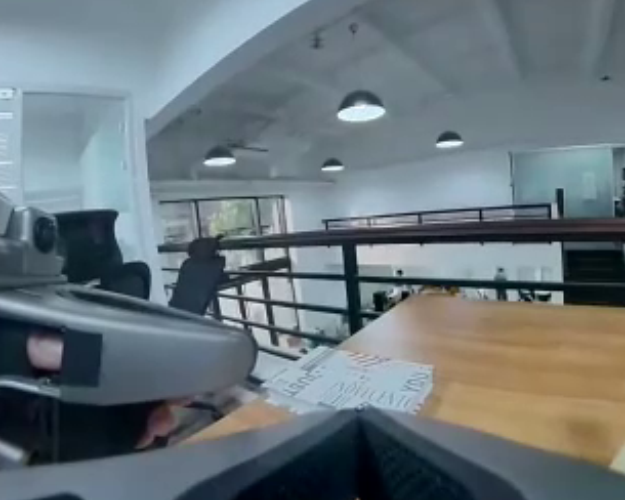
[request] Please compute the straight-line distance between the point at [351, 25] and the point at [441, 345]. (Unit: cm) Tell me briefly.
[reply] Roughly 413 centimeters.
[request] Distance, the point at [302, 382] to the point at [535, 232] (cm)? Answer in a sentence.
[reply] It comes to 90 centimeters.
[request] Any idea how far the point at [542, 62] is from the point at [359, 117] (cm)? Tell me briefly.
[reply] approx 347 centimeters
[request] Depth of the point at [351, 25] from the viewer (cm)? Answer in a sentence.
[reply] I'd say 340 centimeters.
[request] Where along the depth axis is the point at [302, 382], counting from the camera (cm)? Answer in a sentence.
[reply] I'd estimate 50 centimeters.
